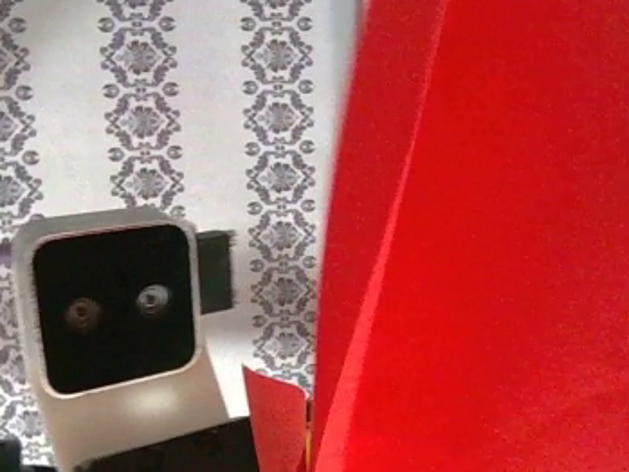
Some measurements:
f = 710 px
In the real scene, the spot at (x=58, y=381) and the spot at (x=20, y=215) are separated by 53.3cm, point to point.
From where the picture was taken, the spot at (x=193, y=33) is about 67.9cm away.
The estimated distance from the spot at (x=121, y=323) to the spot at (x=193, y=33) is 54.3cm.
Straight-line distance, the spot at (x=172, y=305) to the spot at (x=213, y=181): 52.3cm.
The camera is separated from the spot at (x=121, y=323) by 18.5cm.
